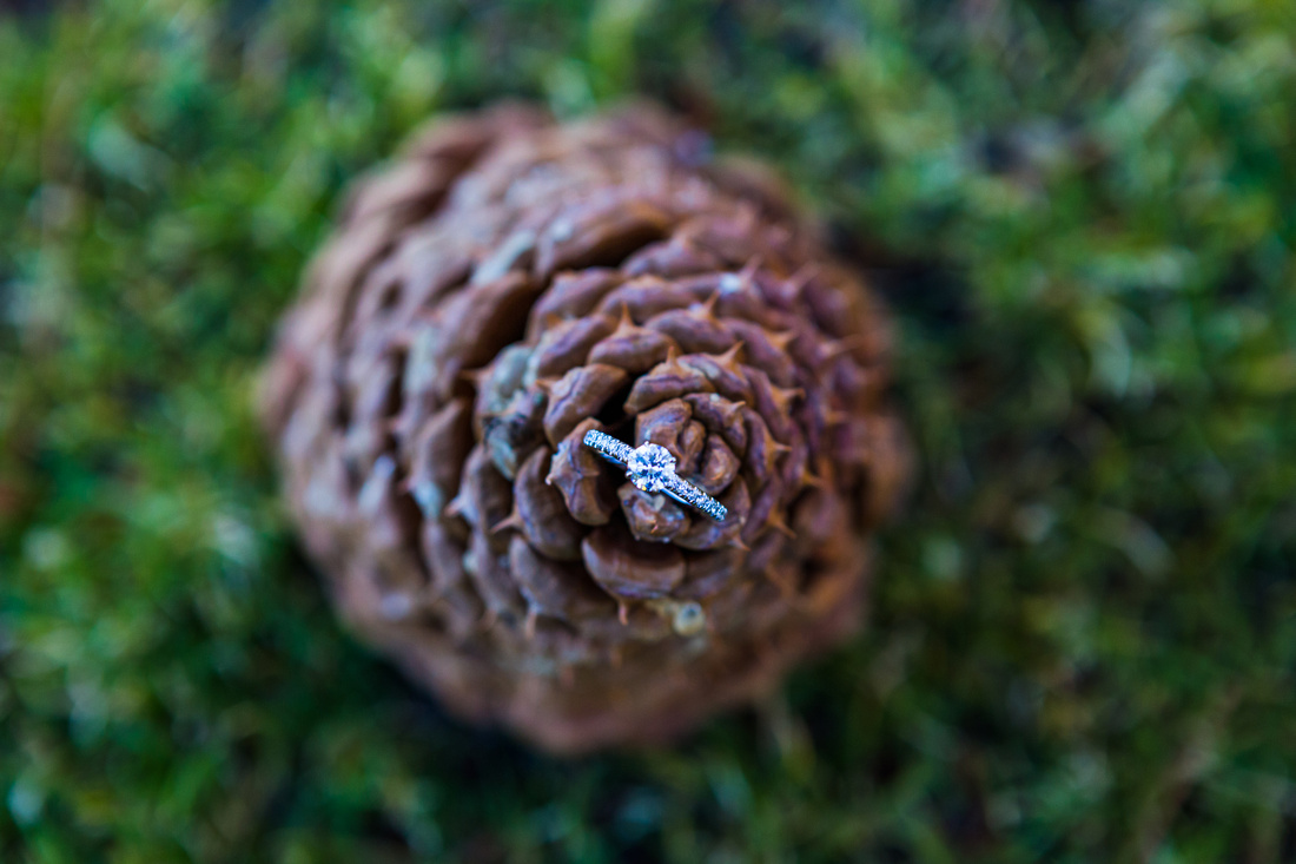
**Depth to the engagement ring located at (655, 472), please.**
15.5cm

